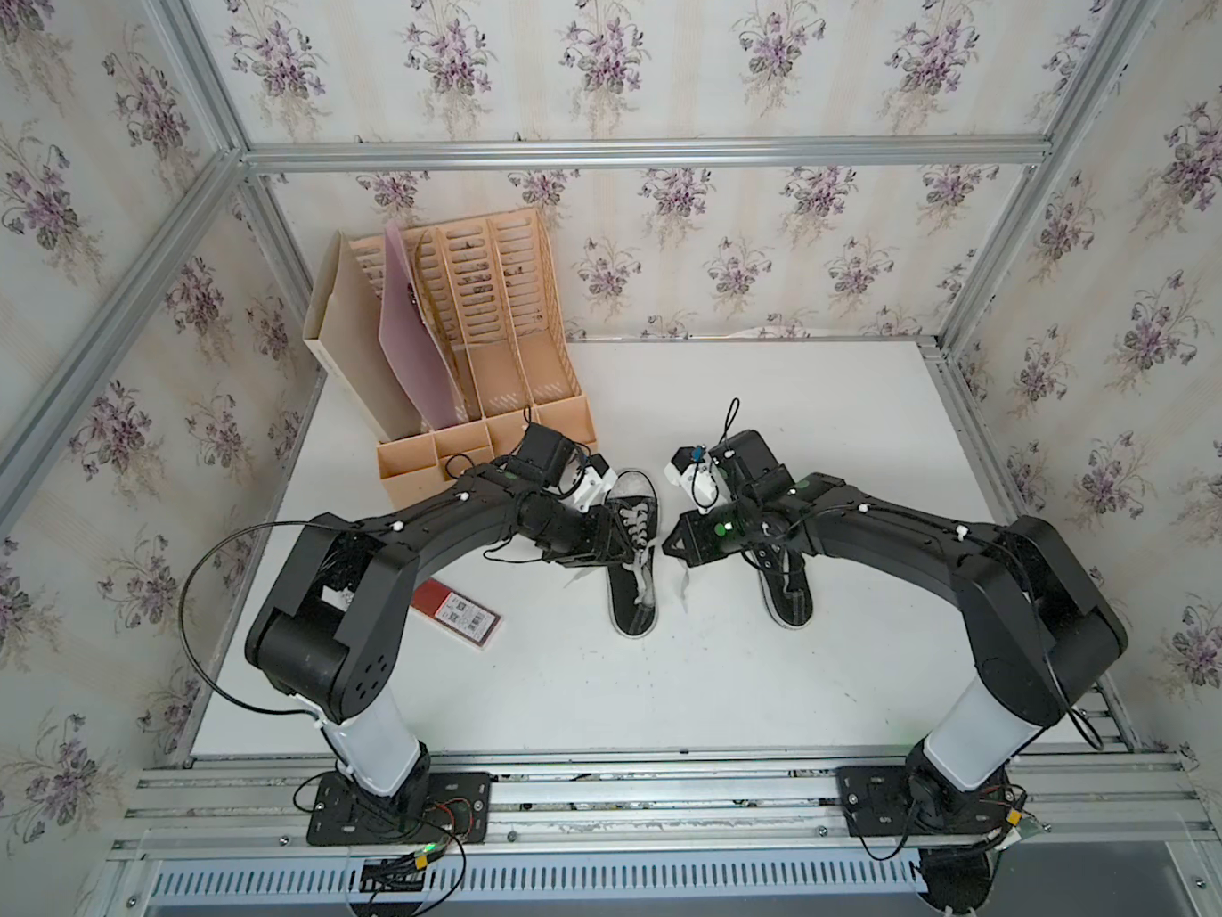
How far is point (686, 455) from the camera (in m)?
0.84
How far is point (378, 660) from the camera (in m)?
0.48
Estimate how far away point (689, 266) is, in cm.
115.7
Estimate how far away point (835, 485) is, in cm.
66.9
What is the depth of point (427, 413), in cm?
96.8
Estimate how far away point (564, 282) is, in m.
1.17
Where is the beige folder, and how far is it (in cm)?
(342, 327), 87.7 cm
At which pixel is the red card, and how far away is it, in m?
(442, 603), 0.889 m
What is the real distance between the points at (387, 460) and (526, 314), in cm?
37.4
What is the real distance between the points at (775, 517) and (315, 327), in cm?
61.1
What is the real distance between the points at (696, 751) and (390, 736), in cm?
39.1
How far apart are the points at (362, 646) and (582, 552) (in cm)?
35.4
